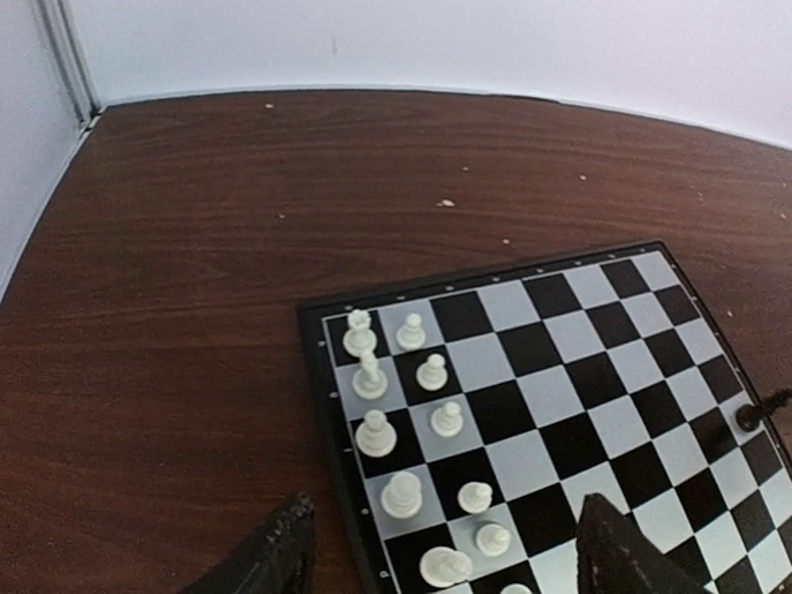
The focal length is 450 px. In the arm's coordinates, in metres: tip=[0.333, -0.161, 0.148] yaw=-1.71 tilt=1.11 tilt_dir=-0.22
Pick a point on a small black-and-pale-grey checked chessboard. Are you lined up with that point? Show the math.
Small black-and-pale-grey checked chessboard: at (597, 379)
Going straight down, the gripper lands at: (408, 556)
Error right in the image: about 0.107 m
Error up in the image: about 0.100 m
Image right, in the arm's axes = (cos(yaw), sin(yaw)) = (cos(-1.71), sin(-1.71)) = (-0.139, -0.990)
Image up, in the arm's axes = (-sin(yaw), cos(yaw)) = (0.990, -0.139)
Move = error right * image right + error up * image up = 0.107 * (-0.139, -0.990) + 0.100 * (0.990, -0.139) = (0.084, -0.120) m
Target = tip + move = (0.333, -0.161) + (0.084, -0.120) = (0.417, -0.281) m
Length of the move = sqrt(0.084^2 + (-0.120)^2) = 0.146 m
Lined up (within 0.02 m)? 0.146 >= 0.02, so no
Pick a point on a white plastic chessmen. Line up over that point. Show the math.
White plastic chessmen: at (402, 493)
Going straight down, the gripper lands at: (408, 556)
Error right in the image: about -0.005 m
Error up in the image: about 0.029 m
Image right, in the arm's axes = (cos(yaw), sin(yaw)) = (cos(-1.71), sin(-1.71)) = (-0.139, -0.990)
Image up, in the arm's axes = (-sin(yaw), cos(yaw)) = (0.990, -0.139)
Move = error right * image right + error up * image up = -0.005 * (-0.139, -0.990) + 0.029 * (0.990, -0.139) = (0.029, 0.001) m
Target = tip + move = (0.333, -0.161) + (0.029, 0.001) = (0.362, -0.160) m
Length of the move = sqrt(0.029^2 + 0.001^2) = 0.029 m
Already lined up (within 0.02 m)? 0.029 >= 0.02, so no
